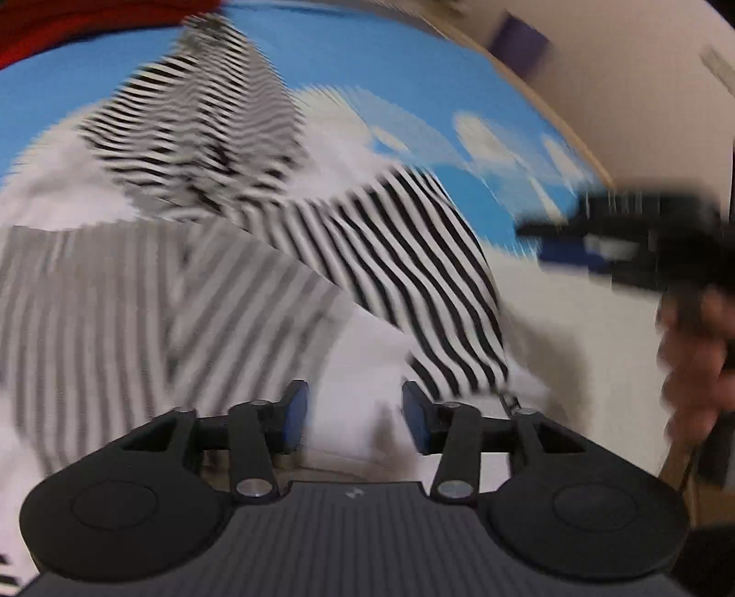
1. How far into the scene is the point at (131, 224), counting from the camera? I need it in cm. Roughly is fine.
22
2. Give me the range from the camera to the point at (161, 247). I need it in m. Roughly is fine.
0.23
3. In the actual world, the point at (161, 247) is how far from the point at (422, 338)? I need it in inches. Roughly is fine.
8
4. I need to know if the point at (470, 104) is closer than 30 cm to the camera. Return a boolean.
false
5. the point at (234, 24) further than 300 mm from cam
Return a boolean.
true
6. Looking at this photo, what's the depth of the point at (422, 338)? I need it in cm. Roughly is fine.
27
